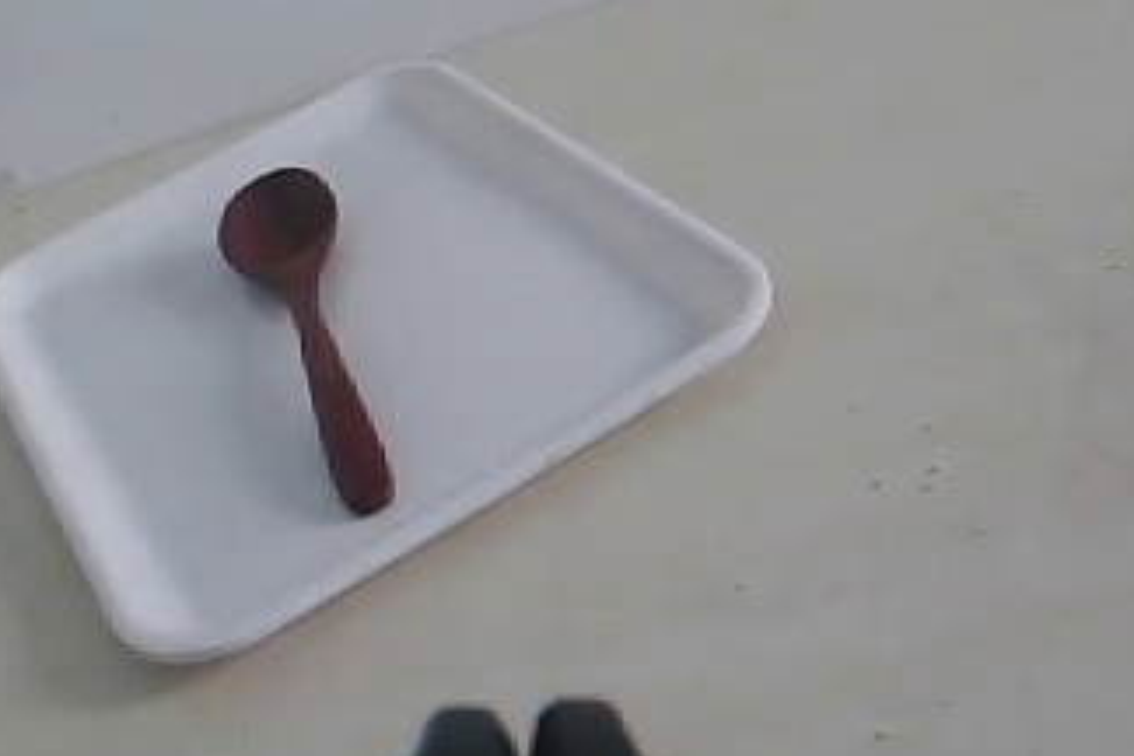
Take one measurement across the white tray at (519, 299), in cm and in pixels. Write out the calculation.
Real span ≈ 19.9 cm
Opposite edges: (50, 496), (631, 179)
Span in the image = √((631 - 50)² + (496 - 179)²) = 662 px
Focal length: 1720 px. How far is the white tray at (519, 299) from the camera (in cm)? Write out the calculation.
Distance = focal length · real span / span in the image = 1720 · 19.9 / 662 = 51.7 cm
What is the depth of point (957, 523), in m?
0.389
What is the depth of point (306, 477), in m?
0.478
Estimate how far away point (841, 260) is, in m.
0.488
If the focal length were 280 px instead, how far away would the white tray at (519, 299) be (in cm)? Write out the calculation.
Distance = focal length · real span / span in the image = 280 · 19.9 / 662 = 8.4 cm
